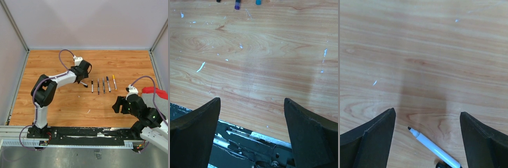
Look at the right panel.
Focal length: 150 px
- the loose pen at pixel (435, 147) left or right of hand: Right
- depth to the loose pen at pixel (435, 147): 19 centimeters
